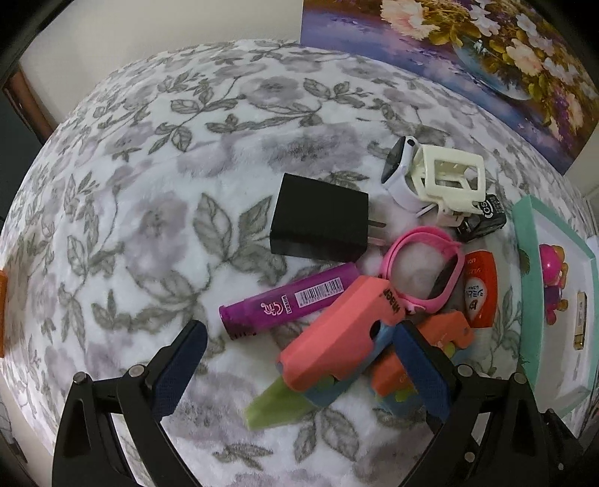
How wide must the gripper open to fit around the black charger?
5.0 centimetres.

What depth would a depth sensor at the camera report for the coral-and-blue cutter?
10.0 centimetres.

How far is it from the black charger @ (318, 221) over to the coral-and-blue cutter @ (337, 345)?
6.2 centimetres.

